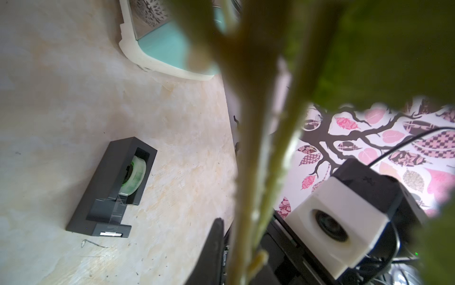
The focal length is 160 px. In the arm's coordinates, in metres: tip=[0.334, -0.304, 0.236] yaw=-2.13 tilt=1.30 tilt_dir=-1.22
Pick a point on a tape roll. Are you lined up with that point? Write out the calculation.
Tape roll: at (136, 168)
Going straight down, the gripper lands at: (53, 218)
Gap right in the picture ≈ 0.039 m
Gap up in the picture ≈ 0.055 m
Picture right, in the arm's axes = (cos(yaw), sin(yaw)) = (cos(-2.13), sin(-2.13)) = (-0.531, -0.848)
Picture up, in the arm's axes = (-sin(yaw), cos(yaw)) = (0.848, -0.531)
Move = gap right · picture right + gap up · picture up = 0.039 · (-0.531, -0.848) + 0.055 · (0.848, -0.531) = (0.026, -0.062) m
Goal = tip + move = (0.334, -0.304) + (0.026, -0.062) = (0.360, -0.366) m
Length of the move = √(0.026² + (-0.062)²) = 0.067 m
Lined up (within 0.02 m)? 0.067 ≥ 0.02, so no
